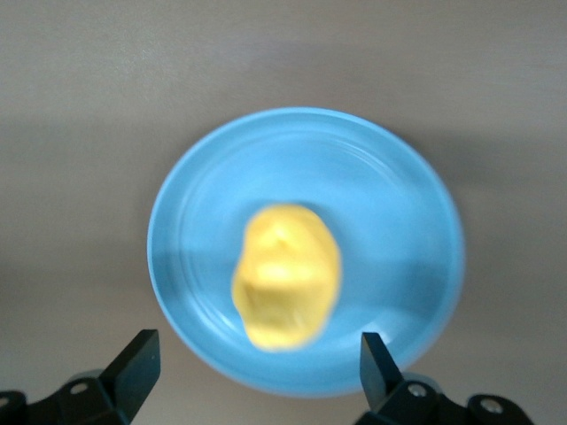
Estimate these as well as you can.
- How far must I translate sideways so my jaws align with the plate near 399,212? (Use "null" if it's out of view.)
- 3.3 in to the right
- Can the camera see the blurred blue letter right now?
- no
